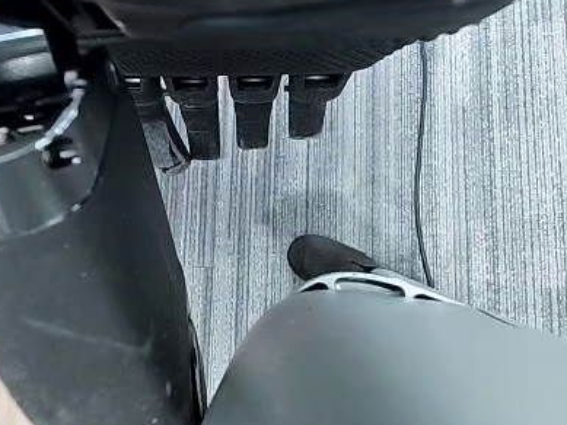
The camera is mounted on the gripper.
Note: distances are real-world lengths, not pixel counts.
The vector from point (x=507, y=373) to point (x=149, y=336) has a length of 54 millimeters.
Between point (x=188, y=236) and point (x=149, y=336), the one more in the foreground is point (x=149, y=336).
From the look of it, point (x=2, y=245) is 56 millimeters from the camera.
Point (x=507, y=373) sits 69 millimeters from the camera.
The direct distance between point (x=2, y=245) and point (x=188, y=236) works out to 532 millimeters.
The scene depth at point (x=322, y=157) is 556 millimeters.
The segment joining point (x=322, y=157) and point (x=57, y=370) has a length of 501 millimeters.
